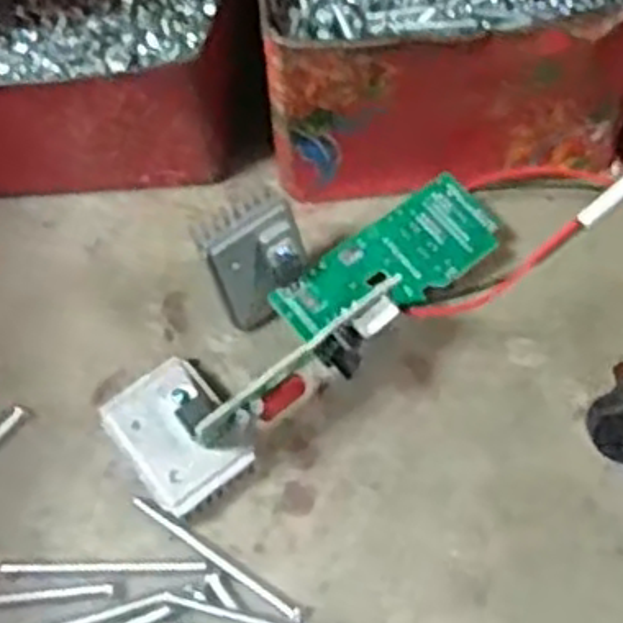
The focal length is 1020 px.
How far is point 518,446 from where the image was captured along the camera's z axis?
0.331 metres

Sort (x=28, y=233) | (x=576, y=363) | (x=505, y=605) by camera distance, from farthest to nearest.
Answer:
(x=28, y=233), (x=576, y=363), (x=505, y=605)

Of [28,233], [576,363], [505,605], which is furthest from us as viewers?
[28,233]

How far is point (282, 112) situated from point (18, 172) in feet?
0.351

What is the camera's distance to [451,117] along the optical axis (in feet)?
1.119

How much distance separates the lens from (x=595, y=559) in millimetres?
314

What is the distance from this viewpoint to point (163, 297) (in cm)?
36.3

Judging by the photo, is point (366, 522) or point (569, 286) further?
point (569, 286)

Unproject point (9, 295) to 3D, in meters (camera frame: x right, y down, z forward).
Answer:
(-0.109, -0.006, 0.368)

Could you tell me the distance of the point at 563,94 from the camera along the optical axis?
0.335 m

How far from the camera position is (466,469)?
1.077 feet

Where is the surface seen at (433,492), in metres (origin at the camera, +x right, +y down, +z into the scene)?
(0.038, 0.056, 0.326)

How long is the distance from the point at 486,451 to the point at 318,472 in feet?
0.176

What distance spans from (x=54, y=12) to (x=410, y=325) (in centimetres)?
17.3

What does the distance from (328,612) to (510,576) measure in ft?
0.181

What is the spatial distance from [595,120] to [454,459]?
4.97 inches

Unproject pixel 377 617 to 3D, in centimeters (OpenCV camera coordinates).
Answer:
(1.9, 9.0, 31.0)

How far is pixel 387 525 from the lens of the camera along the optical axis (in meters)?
0.323

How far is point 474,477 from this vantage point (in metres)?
0.327

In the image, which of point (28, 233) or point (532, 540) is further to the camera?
point (28, 233)

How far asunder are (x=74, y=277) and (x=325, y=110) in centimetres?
11.2

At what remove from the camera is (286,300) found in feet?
1.119

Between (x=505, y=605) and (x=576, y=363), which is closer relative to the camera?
(x=505, y=605)
